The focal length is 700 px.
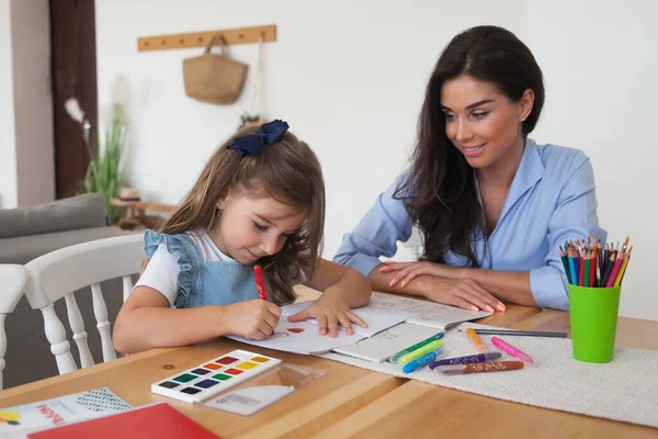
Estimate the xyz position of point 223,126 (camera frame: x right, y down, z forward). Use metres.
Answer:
(-0.74, -0.65, 4.90)

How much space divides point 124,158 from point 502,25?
10.8 ft

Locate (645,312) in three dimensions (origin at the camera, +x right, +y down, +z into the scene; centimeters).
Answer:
(125, 37, 277)

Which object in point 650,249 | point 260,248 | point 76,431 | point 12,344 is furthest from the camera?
point 650,249

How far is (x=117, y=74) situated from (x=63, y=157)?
52.2 inches

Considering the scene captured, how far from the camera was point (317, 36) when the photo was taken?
14.0 ft

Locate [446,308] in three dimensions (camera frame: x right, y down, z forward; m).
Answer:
(0.23, 0.18, 1.39)

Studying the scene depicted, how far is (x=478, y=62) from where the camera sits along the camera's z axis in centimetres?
163

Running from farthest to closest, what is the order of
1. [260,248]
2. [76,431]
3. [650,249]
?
[650,249] → [260,248] → [76,431]

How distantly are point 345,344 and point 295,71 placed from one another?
3.50 metres

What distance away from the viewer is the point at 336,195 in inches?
170

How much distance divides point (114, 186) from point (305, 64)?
6.57ft

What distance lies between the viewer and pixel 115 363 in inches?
40.3

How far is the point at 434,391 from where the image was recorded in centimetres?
93

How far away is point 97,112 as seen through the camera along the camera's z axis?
20.0 feet

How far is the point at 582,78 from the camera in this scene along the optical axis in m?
2.84

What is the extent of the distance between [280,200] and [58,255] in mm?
414

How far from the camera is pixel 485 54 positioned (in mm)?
1637

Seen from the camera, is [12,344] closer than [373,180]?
Yes

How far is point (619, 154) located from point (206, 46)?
3027 mm

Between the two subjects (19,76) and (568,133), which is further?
(19,76)

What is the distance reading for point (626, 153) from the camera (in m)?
2.75
